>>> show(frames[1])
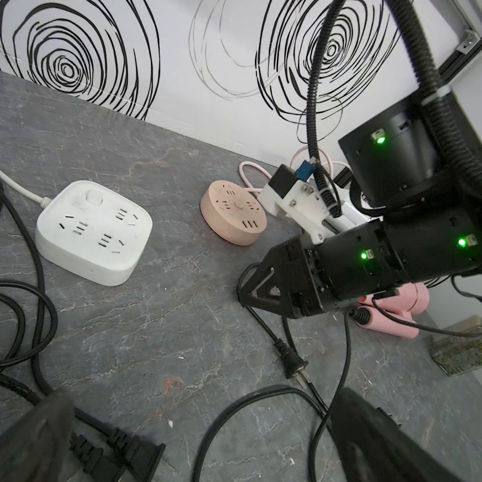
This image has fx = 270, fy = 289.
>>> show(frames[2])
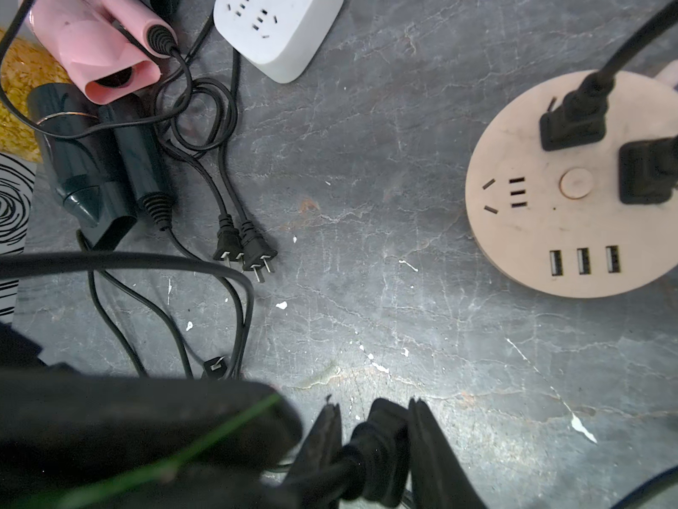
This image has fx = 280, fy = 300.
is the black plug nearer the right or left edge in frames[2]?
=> Left.
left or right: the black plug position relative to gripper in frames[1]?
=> Left.
